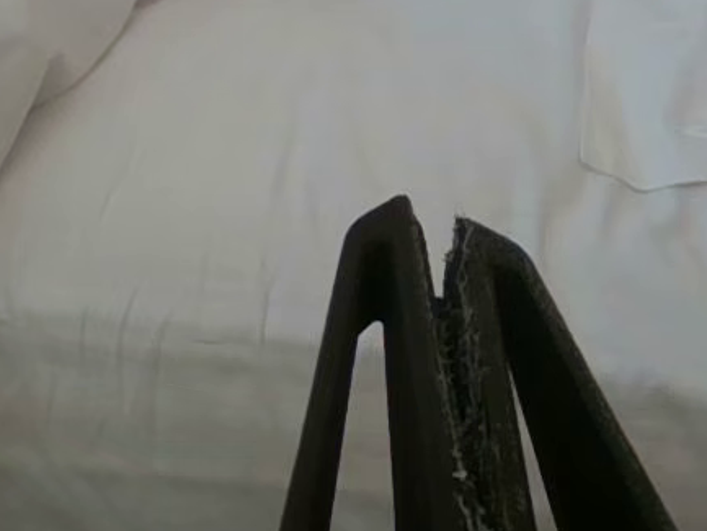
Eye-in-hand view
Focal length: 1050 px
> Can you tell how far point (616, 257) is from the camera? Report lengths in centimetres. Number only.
35.8
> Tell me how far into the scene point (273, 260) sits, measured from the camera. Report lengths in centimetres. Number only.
36.3
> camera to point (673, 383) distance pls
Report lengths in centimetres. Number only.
34.1
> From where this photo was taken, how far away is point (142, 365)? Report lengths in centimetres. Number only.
36.4
